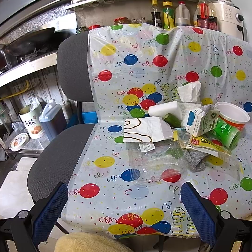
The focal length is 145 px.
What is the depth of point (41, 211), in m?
0.071
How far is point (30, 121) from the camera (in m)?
0.997
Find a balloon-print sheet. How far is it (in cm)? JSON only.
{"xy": [145, 195], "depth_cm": 28.6}
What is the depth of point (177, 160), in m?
0.338
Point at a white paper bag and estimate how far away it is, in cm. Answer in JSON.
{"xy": [145, 131], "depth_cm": 41.4}
